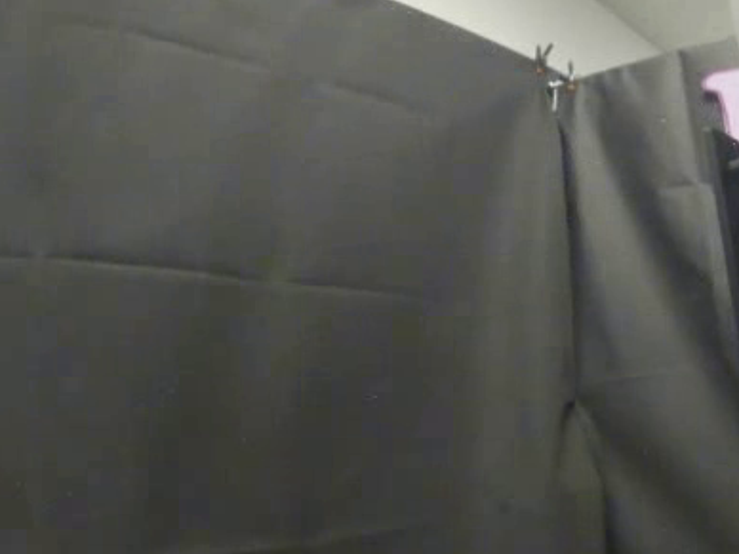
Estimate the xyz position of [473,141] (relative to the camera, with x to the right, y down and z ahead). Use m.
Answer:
(0.197, -0.313, 1.232)

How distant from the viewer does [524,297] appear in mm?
1137

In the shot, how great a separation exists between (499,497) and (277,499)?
0.39 meters

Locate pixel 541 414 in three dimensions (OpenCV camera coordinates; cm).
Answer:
(30.7, 28.5, 105.5)

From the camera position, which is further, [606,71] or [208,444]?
[606,71]

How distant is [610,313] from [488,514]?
50.6cm

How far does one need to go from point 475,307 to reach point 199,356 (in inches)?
19.91

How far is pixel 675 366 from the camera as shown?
0.99 m

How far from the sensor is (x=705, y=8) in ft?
8.22

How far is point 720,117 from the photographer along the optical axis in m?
1.08

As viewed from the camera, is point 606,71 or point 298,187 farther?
point 606,71

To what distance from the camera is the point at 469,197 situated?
1173 mm

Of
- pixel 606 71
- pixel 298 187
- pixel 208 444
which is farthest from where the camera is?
pixel 606 71

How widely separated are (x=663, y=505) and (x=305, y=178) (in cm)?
91.0

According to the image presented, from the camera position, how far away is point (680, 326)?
100.7 cm

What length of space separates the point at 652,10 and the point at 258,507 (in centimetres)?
302.2

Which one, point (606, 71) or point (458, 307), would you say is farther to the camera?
point (606, 71)

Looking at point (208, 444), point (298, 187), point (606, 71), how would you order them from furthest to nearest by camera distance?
1. point (606, 71)
2. point (298, 187)
3. point (208, 444)

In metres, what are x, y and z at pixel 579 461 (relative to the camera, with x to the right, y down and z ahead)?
(0.377, 0.395, 1.043)

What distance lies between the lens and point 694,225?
105.1cm

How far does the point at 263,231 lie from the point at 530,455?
62.7 centimetres

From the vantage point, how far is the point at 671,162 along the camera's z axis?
1131 millimetres

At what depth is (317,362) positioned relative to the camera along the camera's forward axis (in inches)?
36.52
